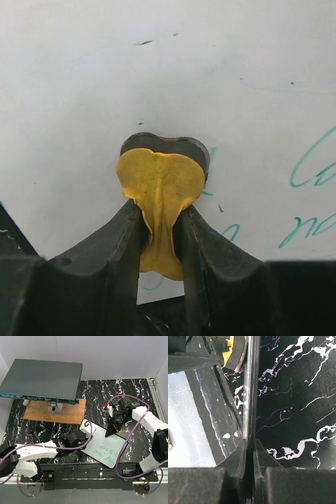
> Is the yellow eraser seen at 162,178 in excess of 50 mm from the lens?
yes
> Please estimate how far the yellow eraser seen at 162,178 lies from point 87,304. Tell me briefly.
My estimate is 70 mm.
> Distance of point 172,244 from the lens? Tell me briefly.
About 125 mm.
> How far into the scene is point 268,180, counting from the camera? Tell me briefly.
Close to 155 mm.
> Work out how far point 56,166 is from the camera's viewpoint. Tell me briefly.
It's about 132 mm away.
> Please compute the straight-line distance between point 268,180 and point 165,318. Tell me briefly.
About 132 mm, straight-line.
